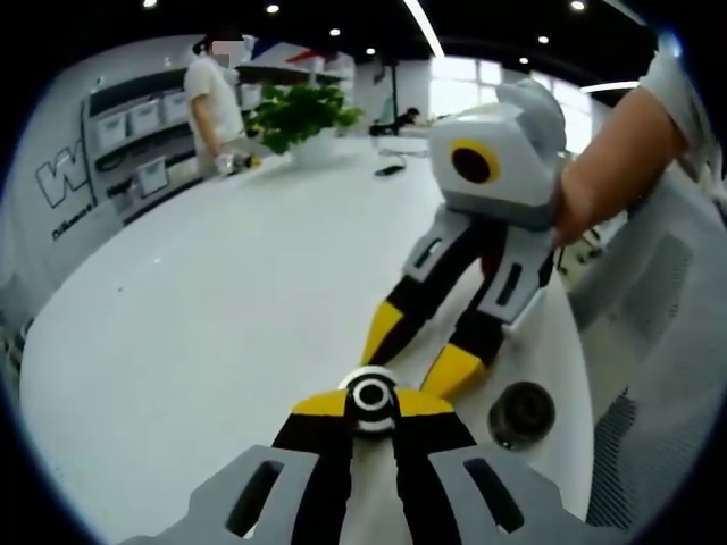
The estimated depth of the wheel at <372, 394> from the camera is 126 mm.
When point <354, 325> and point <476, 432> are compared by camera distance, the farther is point <354, 325>.
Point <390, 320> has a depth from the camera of 155 mm.
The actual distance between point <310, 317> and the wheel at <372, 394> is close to 94 mm.
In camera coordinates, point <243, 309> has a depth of 207 mm.
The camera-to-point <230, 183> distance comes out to 696 mm.
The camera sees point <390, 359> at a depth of 162 mm.
